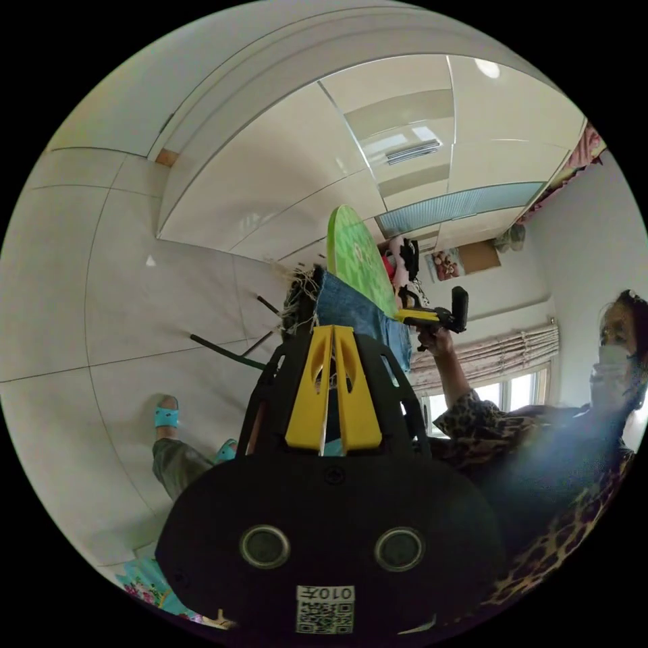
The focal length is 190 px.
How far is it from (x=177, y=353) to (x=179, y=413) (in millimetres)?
285

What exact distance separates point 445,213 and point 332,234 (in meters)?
1.378

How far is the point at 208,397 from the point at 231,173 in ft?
3.326

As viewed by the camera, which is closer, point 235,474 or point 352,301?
point 235,474

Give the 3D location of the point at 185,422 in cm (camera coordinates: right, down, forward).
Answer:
(-66.4, 42.9, 68.6)

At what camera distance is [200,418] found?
0.764 m

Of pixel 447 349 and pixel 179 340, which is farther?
pixel 179 340

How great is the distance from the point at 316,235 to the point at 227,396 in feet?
3.783

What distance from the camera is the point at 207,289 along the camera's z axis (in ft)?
3.086

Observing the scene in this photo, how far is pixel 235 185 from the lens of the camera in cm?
55.3

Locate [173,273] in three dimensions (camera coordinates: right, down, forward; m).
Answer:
(-0.783, -0.295, 0.757)

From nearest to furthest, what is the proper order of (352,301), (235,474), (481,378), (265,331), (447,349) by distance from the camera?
(235,474) → (352,301) → (447,349) → (265,331) → (481,378)

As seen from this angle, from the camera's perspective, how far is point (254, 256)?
4.139 ft

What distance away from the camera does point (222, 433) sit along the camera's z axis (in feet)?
2.768

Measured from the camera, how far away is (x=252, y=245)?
108.8cm

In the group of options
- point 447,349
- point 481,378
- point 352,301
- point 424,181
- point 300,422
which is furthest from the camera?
point 481,378

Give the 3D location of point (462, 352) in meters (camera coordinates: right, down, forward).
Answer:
(1.835, 0.288, 2.171)

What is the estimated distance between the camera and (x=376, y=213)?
1.050 meters

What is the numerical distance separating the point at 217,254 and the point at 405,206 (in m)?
1.230

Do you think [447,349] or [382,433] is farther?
[447,349]

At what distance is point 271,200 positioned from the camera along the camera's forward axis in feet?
2.359

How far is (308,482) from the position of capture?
4.4 centimetres

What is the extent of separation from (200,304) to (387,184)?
3.810ft
